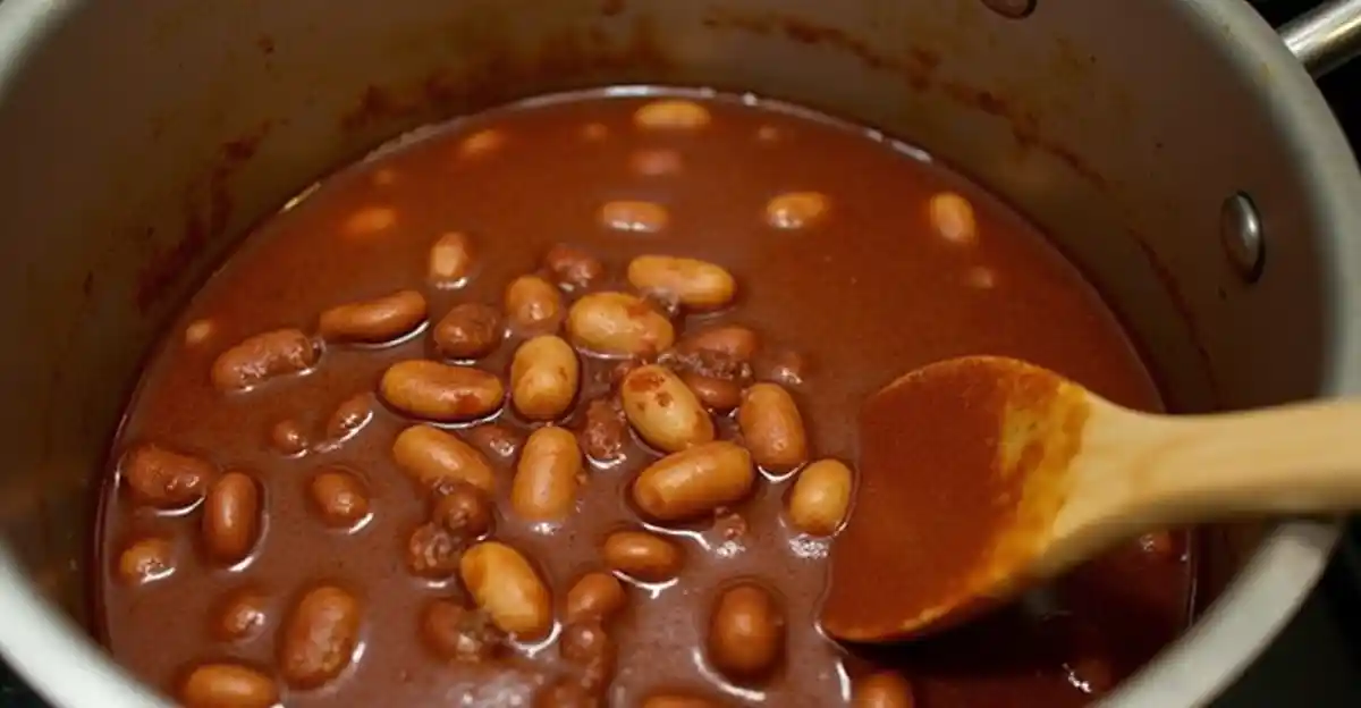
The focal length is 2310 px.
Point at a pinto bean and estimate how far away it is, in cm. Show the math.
Position in the image: (441, 390)
Endpoints: (379, 384), (504, 397)
Apparent size = sqrt((504 - 379)**2 + (397 - 384)**2) = 126 px
True size ~ 1.8 cm
Distance = focal length * true size / apparent size = 2310 * 1.8 / 126 = 33.0 cm
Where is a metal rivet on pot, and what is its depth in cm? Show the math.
Position in the image: (1243, 236)
Endpoints: (1234, 195), (1251, 281)
Apparent size = sqrt((1251 - 1234)**2 + (281 - 195)**2) = 88 px
True size ~ 1.2 cm
Distance = focal length * true size / apparent size = 2310 * 1.2 / 88 = 31.5 cm
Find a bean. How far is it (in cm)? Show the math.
Position in the image: (694, 482)
Endpoints: (633, 499), (750, 464)
Apparent size = sqrt((750 - 633)**2 + (499 - 464)**2) = 122 px
True size ~ 1.7 cm
Distance = focal length * true size / apparent size = 2310 * 1.7 / 122 = 32.2 cm
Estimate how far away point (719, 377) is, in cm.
34.2
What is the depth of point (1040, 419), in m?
0.298
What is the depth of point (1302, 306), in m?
0.304
